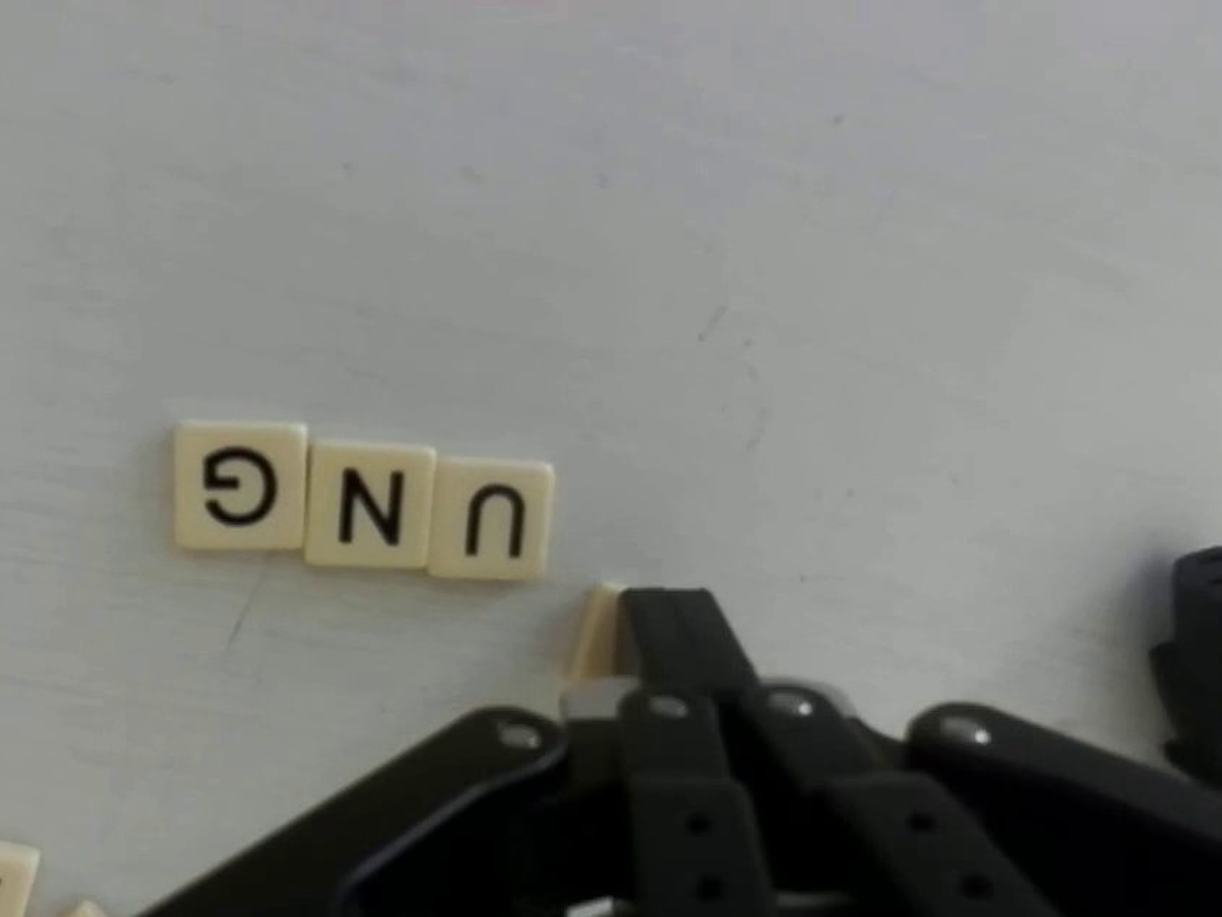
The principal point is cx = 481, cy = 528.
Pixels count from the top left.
Please provide the camera-relative position of the word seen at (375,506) as an (x, y, z) triple in millimeters, using the convention x right, y down, z forward. Answer: (-16, -4, 161)
